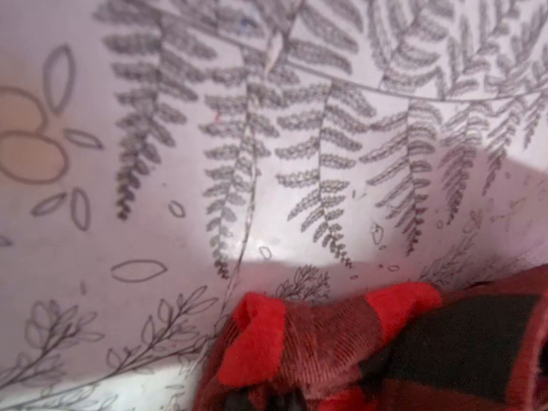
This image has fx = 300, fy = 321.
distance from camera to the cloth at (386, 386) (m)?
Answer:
About 0.098 m.
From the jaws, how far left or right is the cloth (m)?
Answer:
Right by 0.032 m.
